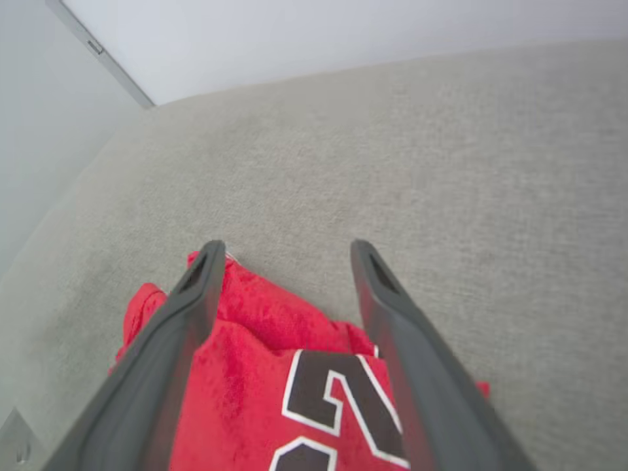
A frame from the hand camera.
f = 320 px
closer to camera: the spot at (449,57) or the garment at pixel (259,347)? It looks like the garment at pixel (259,347) is nearer.
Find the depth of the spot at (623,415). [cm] The depth is 14.1 centimetres.
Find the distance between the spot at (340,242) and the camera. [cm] That's 23.7 centimetres.
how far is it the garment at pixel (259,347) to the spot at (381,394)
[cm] Approximately 6.7 centimetres.
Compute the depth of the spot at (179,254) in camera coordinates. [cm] Depth: 29.4 centimetres.
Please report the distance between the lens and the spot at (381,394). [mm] 159 millimetres, roughly.
